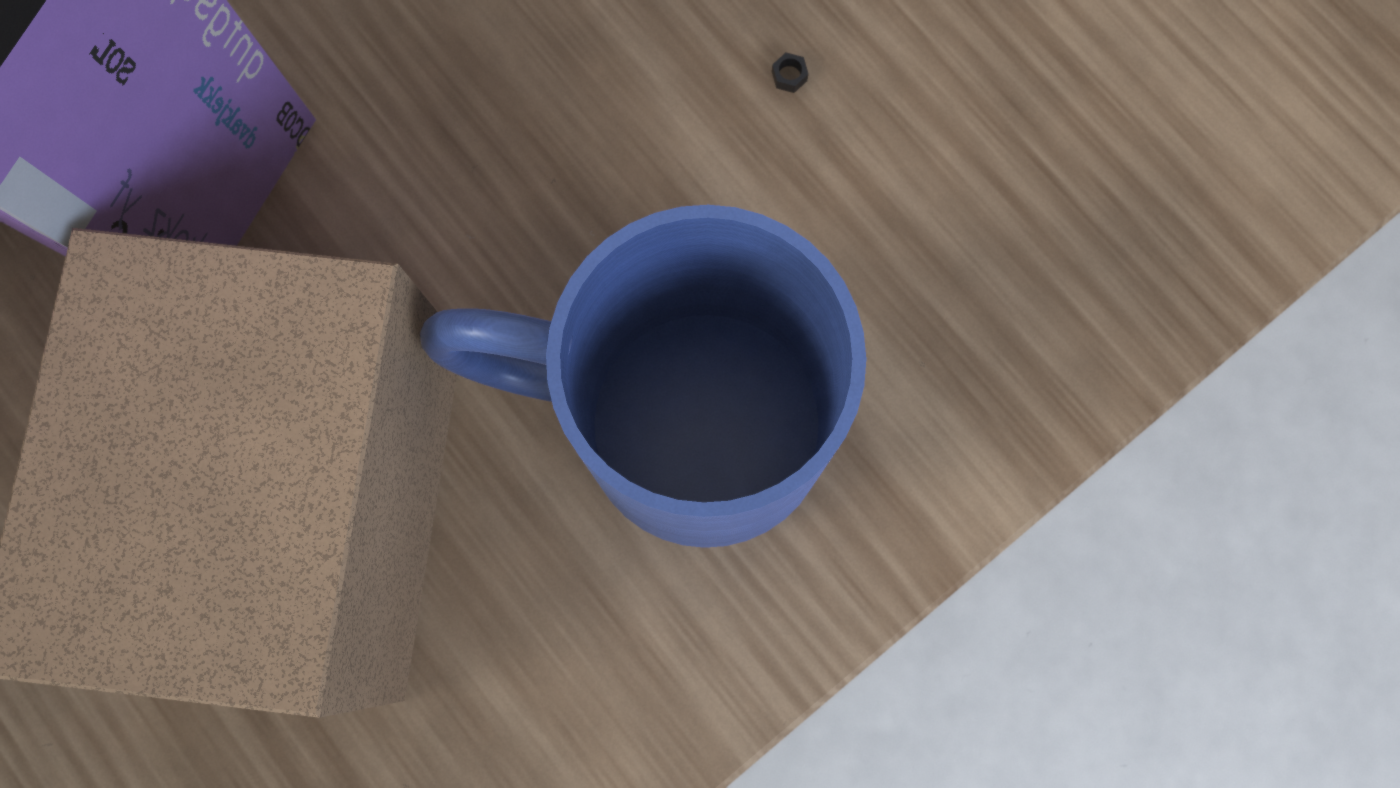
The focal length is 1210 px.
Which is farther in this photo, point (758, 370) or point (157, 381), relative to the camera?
point (758, 370)

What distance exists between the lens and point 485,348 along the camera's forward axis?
27.4cm

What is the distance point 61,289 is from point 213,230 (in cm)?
6.8

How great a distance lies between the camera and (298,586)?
260 mm

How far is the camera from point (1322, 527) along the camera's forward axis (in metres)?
1.01

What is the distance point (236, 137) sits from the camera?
1.071 ft

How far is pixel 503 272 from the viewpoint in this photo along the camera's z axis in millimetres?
352

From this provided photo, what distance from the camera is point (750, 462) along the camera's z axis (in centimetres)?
33.7

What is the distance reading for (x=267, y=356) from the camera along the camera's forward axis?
27.1 cm

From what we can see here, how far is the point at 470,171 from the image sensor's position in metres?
0.36

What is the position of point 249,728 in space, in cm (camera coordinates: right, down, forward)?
(-12.1, 9.0, 32.7)

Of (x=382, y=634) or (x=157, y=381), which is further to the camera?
(x=382, y=634)

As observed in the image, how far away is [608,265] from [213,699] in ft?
0.41

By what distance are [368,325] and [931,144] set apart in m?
0.18

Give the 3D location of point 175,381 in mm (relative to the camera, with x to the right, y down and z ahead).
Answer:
(-116, -3, 270)

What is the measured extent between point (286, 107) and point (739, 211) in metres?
0.15
